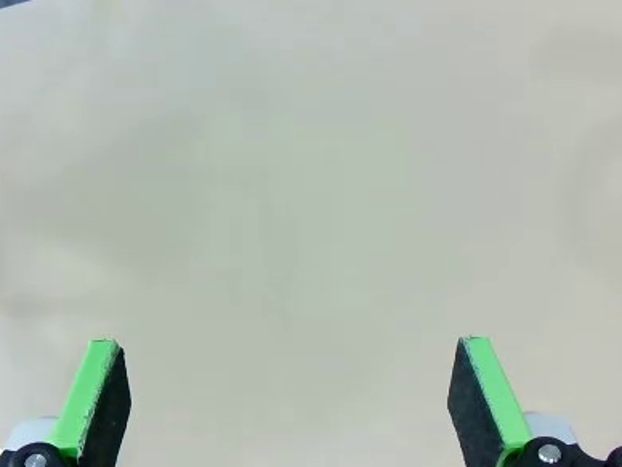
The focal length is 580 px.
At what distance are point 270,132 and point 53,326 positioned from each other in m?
0.348

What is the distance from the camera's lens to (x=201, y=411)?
56.6 cm

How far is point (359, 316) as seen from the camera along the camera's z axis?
0.511 metres

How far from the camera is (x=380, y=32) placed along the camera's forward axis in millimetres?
505

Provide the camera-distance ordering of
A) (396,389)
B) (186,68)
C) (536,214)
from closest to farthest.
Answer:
1. (536,214)
2. (396,389)
3. (186,68)

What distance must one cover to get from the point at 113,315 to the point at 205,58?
29.1 centimetres

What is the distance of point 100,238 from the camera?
1.993ft

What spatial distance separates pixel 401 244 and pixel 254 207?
0.473 ft

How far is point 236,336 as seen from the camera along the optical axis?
1.809 ft

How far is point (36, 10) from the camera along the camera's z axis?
65.1 centimetres

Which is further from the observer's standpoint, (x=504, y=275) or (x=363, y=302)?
(x=363, y=302)

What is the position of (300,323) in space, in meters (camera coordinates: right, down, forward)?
(-0.009, 0.083, 0.530)

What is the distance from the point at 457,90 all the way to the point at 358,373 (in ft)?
0.863

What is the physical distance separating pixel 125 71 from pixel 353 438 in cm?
44.8

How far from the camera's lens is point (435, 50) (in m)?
0.488

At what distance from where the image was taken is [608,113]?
0.439 m

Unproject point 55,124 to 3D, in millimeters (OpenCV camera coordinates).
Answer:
(-302, -128, 633)

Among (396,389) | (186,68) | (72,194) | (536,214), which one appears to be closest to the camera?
(536,214)

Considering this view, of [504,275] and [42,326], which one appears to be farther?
[42,326]

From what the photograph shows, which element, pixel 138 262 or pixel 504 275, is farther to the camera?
pixel 138 262

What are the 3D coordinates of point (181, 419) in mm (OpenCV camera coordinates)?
(-131, 195, 573)

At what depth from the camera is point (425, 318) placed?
1.613 ft

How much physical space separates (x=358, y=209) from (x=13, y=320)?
456 millimetres
